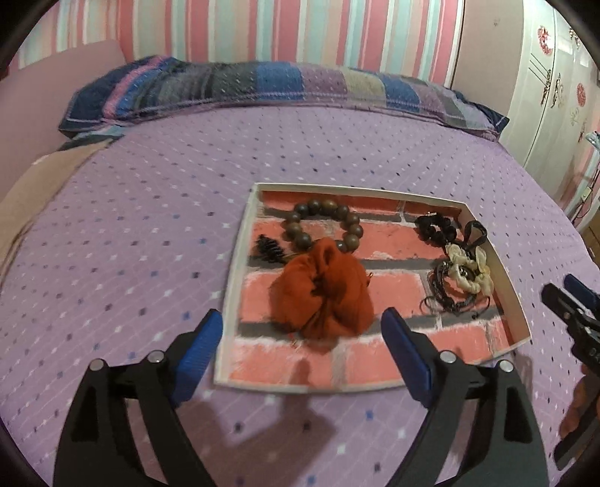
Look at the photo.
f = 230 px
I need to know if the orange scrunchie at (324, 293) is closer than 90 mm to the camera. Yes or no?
no
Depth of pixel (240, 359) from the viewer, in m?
approximately 0.178 m
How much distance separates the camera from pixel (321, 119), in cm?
approximately 60.4 cm
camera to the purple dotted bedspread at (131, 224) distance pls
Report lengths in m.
approximately 0.279 m
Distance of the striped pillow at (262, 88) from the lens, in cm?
approximately 67.1 cm
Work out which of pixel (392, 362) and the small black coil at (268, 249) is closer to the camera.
pixel (392, 362)
